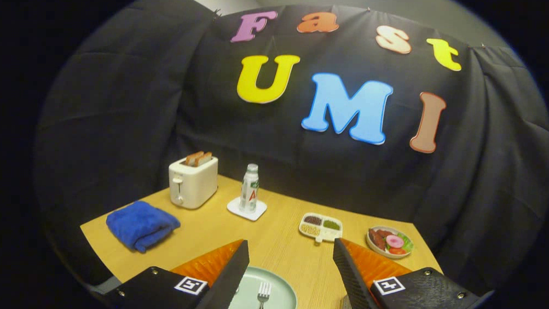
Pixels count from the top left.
In three-dimensional space, how far apart are the pale green plate at (280,302) and the small bottle at (249,187)? Approx. 414 millimeters
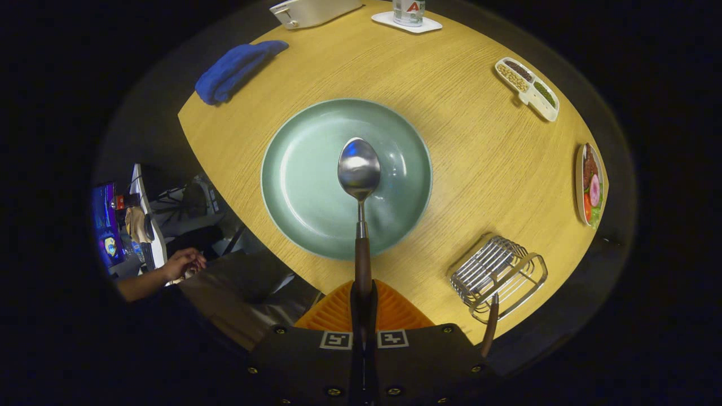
In three-dimensional space, how far apart are the spot at (242,115) and the light wood-grain counter at (463,169)? Approx. 365 millimeters
